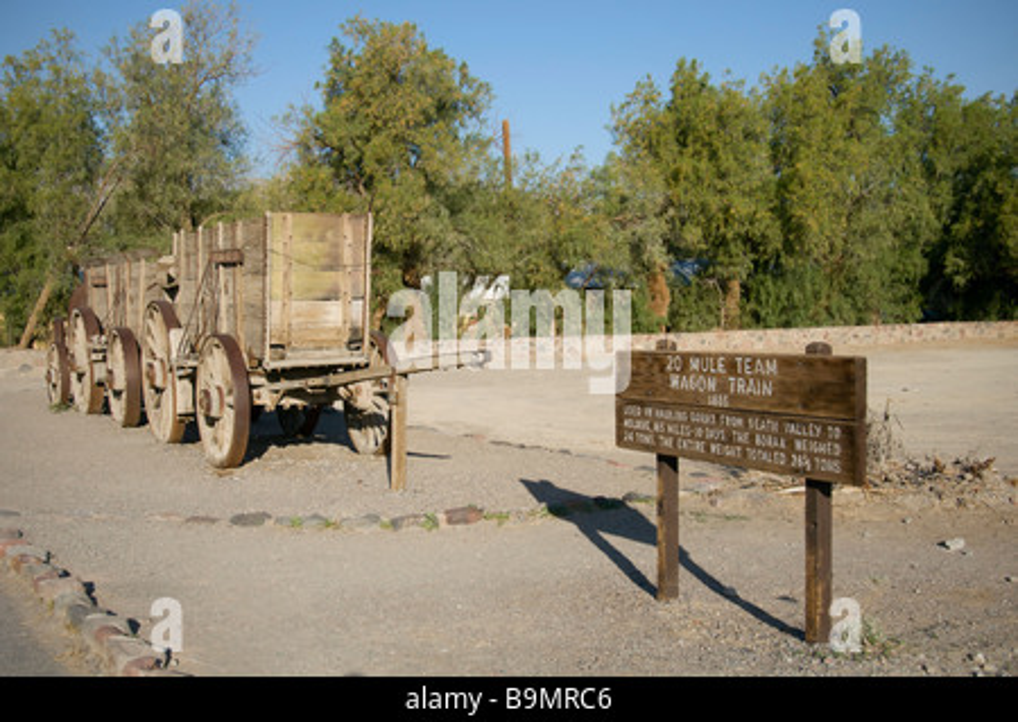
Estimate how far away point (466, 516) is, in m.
7.97
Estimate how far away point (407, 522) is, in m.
7.81
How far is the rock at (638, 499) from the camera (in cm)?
871.9
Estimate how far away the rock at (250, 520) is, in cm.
784.8
